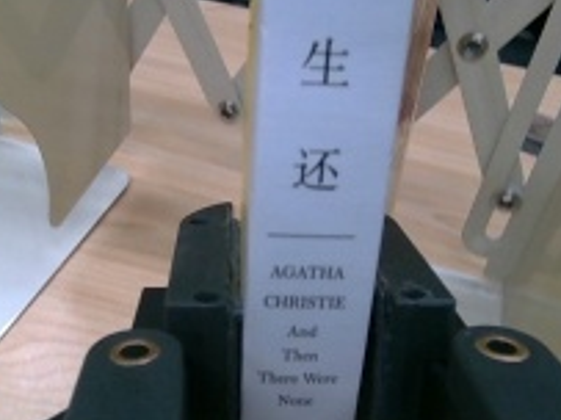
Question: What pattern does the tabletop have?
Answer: Light wood grain

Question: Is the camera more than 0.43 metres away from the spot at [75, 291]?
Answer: no

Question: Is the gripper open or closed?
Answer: Partly open, around an object

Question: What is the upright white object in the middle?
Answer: A book, spine facing the camera

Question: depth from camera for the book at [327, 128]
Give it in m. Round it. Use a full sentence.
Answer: Looking through the camera, the book at [327, 128] is about 0.06 metres away.

